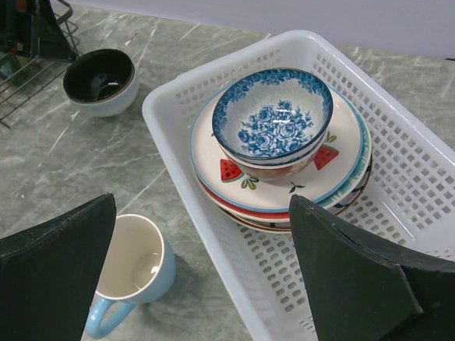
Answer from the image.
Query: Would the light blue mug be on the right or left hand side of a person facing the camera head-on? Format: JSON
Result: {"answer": "right"}
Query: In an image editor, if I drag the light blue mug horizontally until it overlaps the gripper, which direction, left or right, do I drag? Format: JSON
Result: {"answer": "right"}
